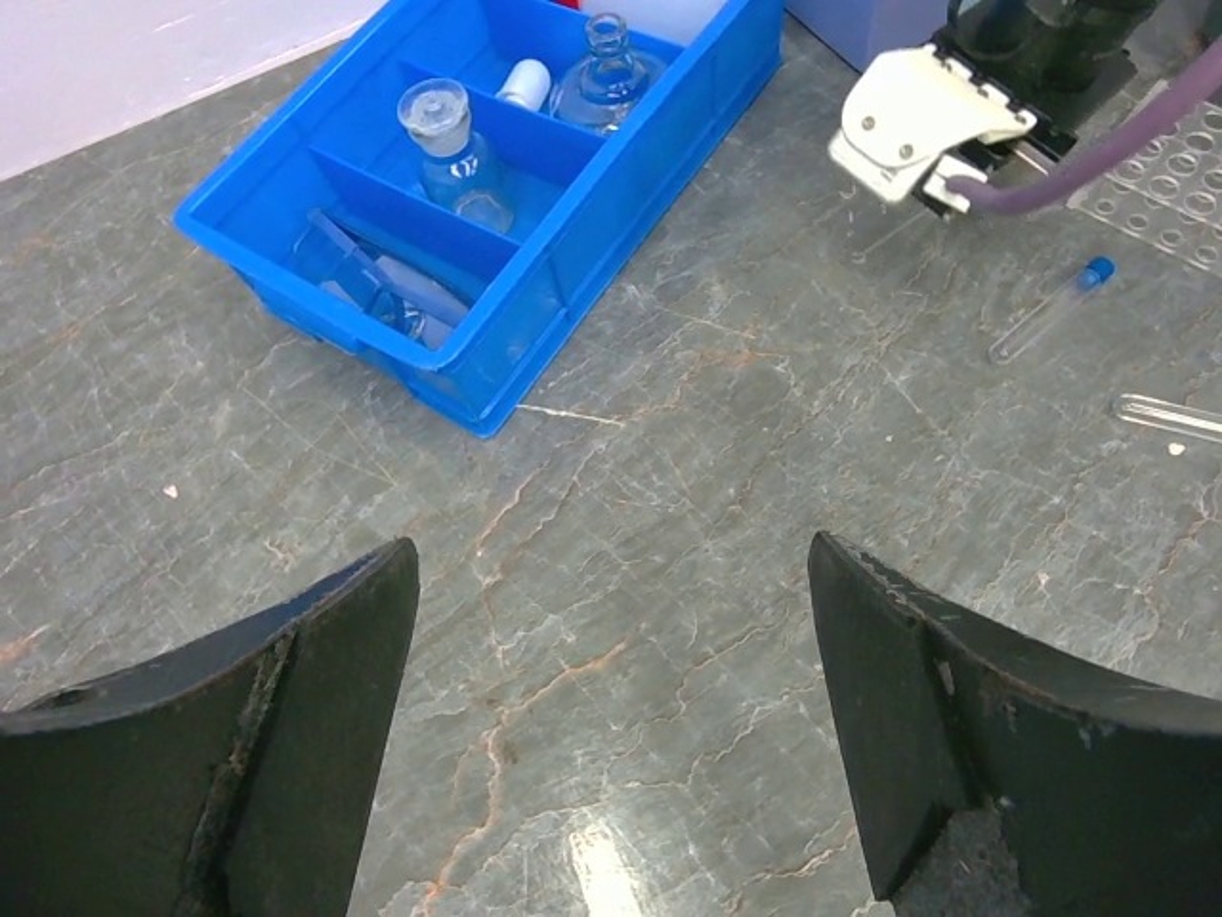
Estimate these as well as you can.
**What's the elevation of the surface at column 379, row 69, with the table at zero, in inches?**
2.6

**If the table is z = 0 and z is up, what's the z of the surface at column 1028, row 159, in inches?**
4.1

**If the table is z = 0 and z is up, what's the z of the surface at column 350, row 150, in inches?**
1.6

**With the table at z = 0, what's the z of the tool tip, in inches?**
8.6

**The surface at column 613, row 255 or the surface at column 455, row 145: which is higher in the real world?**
surface at column 455, row 145

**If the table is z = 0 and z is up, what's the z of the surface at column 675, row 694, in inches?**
0.0

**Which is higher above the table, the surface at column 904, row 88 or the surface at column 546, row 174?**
surface at column 904, row 88

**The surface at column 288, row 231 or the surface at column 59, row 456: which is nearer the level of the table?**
surface at column 59, row 456

